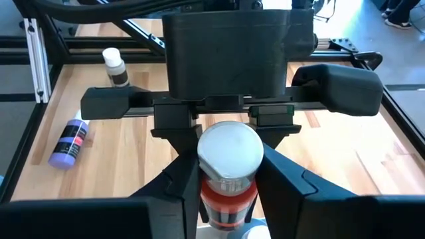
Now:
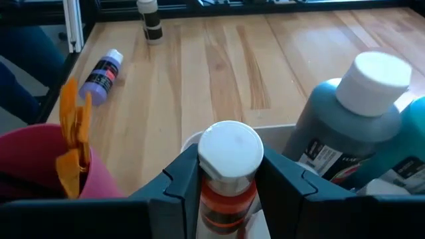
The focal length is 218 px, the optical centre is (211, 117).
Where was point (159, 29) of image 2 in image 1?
[127, 85]
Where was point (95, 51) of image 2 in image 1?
[63, 103]
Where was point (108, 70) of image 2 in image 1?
[76, 135]
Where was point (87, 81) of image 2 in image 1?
[55, 151]
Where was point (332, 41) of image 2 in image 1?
hidden
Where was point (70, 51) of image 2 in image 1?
[37, 101]
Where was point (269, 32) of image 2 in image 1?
hidden
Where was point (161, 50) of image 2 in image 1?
hidden
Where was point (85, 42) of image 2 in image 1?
[52, 90]
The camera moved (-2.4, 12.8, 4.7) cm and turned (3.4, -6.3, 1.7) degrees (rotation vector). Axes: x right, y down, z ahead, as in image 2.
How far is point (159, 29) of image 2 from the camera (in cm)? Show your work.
Match in image 1: (127, 85)
Lens distortion: small
With the camera's turn undone = (127, 85) rotated by (-3.4, 6.3, -1.7) degrees = (153, 101)
Parallax in y = 101 - 29 = 72 px
Pixels from centre = 101 - 117 = -16 px
Depth = (focal length * move down - pixels from centre * move ahead) / parallax = (218 * 12.8 - (-16) * 4.7) / 72 = (2790.4 - (-75.2)) / 72 = 2865.6 / 72 = 39.8 cm
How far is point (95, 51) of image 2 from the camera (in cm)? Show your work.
Match in image 1: (63, 103)
Lens distortion: small
With the camera's turn undone = (63, 103) rotated by (-3.4, 6.3, -1.7) degrees = (96, 120)
Parallax in y = 120 - 51 = 69 px
Pixels from centre = 120 - 117 = 3 px
Depth = (focal length * move down - pixels from centre * move ahead) / parallax = (218 * 12.8 - 3 * 4.7) / 69 = (2790.4 - 14.1) / 69 = 2776.3 / 69 = 40.2 cm
